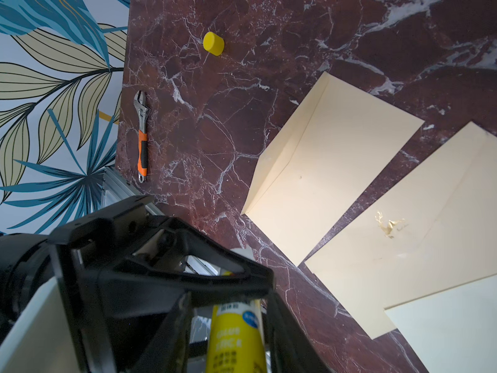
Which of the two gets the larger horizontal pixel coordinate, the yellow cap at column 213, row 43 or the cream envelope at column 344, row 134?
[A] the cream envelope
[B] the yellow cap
[A] the cream envelope
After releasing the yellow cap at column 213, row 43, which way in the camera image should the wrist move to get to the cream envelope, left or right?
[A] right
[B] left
[A] right
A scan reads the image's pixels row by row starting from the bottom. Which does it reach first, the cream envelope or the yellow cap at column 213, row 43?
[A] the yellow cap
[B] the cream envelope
[B] the cream envelope
